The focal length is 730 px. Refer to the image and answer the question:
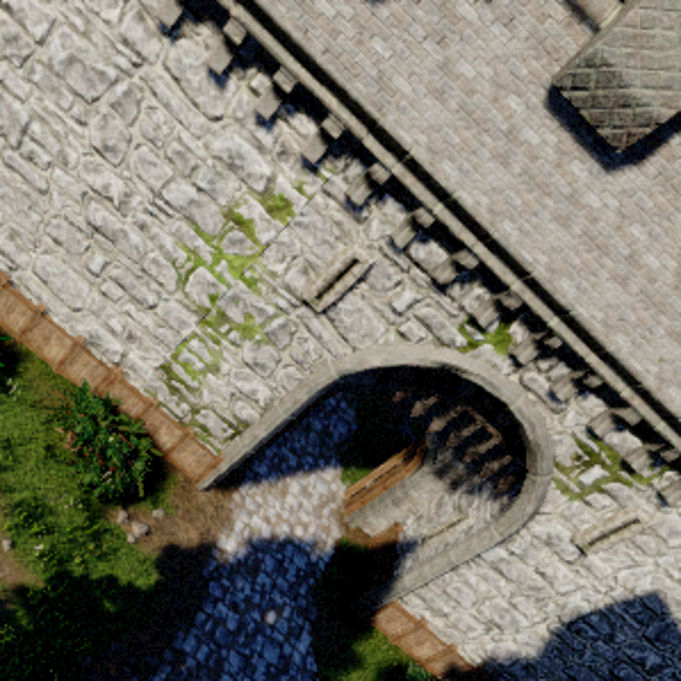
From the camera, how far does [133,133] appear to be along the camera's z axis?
12.7 metres

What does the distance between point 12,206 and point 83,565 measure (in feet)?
23.1

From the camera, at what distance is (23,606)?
37.2ft

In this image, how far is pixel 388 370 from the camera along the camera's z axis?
1475 cm

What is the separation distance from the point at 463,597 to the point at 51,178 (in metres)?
12.4

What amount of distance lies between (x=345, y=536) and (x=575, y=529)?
19.6ft

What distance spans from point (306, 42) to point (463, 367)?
597 cm

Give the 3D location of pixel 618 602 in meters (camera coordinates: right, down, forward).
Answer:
(5.76, 5.62, 15.77)

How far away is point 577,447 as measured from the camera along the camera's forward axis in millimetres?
14146

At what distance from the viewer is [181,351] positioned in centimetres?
1463

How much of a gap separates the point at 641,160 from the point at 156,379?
946cm

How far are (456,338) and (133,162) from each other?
652 cm

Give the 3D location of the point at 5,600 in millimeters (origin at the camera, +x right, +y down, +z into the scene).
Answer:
(-5645, 4377, 11181)

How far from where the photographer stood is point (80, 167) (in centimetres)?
1316

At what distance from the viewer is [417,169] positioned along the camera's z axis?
11.8 metres

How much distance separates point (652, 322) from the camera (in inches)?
484

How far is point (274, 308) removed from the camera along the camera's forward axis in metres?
13.8

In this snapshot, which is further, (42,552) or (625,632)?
(625,632)

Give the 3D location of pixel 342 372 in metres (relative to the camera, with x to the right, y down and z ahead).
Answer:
(-0.04, 0.68, 13.95)

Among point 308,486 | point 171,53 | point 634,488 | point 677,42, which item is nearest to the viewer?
point 677,42

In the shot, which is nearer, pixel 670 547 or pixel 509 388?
pixel 509 388

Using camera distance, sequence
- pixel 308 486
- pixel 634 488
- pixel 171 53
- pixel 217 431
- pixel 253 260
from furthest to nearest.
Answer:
1. pixel 308 486
2. pixel 217 431
3. pixel 634 488
4. pixel 253 260
5. pixel 171 53

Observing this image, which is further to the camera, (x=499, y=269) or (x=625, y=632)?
(x=625, y=632)
